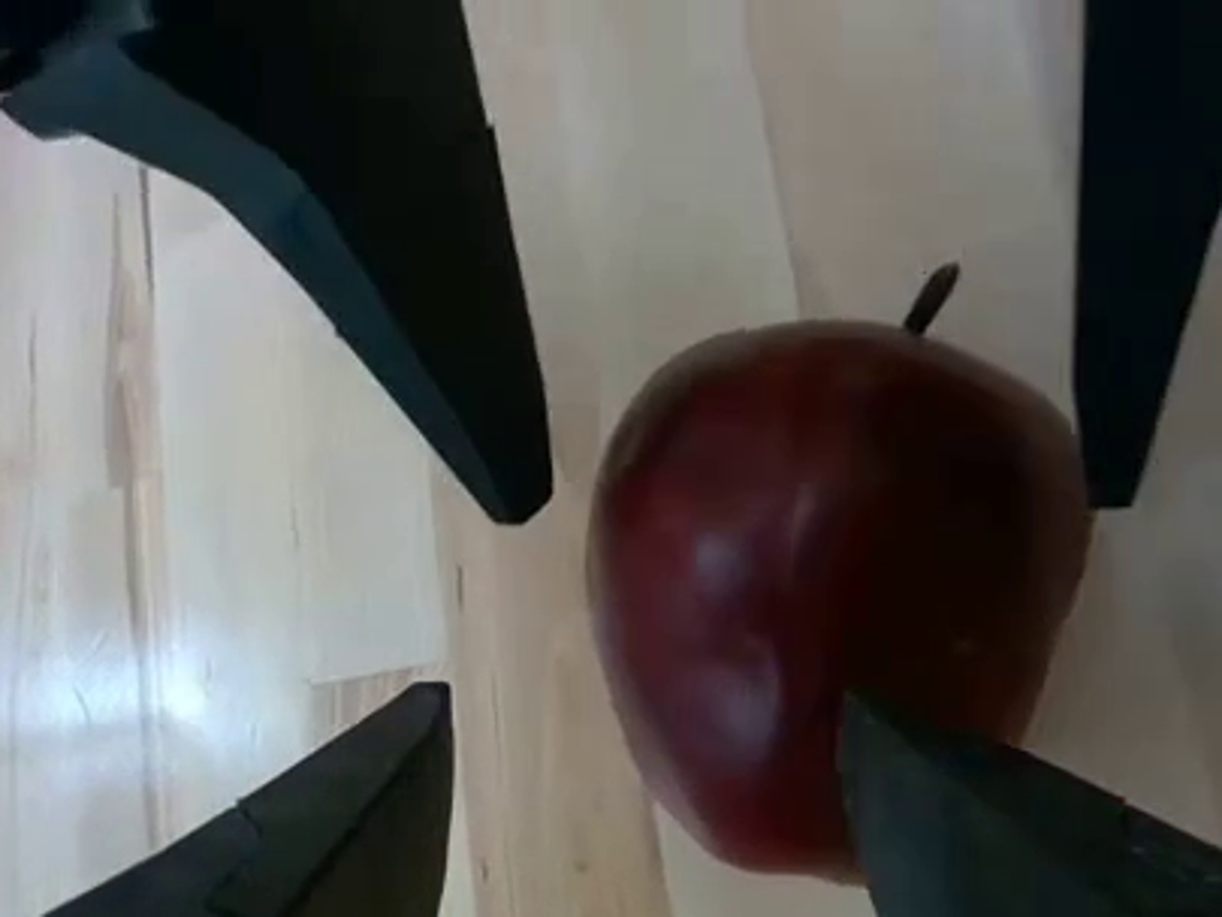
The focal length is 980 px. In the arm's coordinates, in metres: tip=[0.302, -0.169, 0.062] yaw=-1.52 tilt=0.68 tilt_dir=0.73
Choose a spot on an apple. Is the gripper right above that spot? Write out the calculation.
Apple: at (840, 589)
Going straight down, the gripper lands at: (692, 721)
Offset right in the picture ≈ 0.020 m
Offset up in the picture ≈ 0.015 m
Picture right, in the arm's axes = (cos(yaw), sin(yaw)) = (cos(-1.52), sin(-1.52)) = (0.051, -0.999)
Picture up, in the arm's axes = (-sin(yaw), cos(yaw)) = (0.999, 0.051)
Move = offset right × picture right + offset up × picture up = 0.020 × (0.051, -0.999) + 0.015 × (0.999, 0.051) = (0.016, -0.019) m
New position = tip + move = (0.302, -0.169) + (0.016, -0.019) = (0.318, -0.188) m
Length of the move = √(0.016² + (-0.019)²) = 0.025 m
Lined up (within 0.02 m)? 0.025 ≥ 0.02, so no
